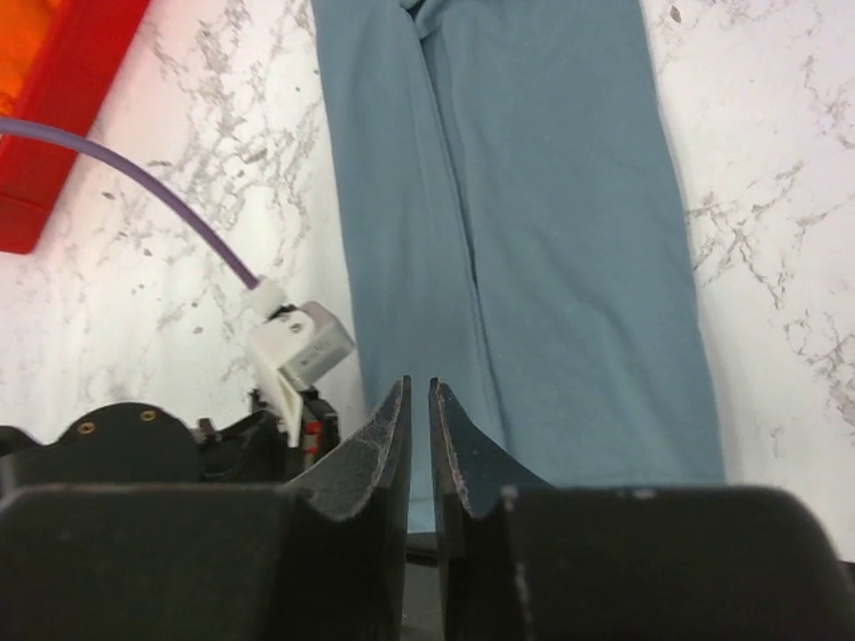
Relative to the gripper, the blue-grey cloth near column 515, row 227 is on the right.
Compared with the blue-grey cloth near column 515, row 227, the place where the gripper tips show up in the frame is lower.
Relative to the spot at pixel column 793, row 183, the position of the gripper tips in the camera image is lower.
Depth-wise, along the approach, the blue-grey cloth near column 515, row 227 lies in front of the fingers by 9 inches.
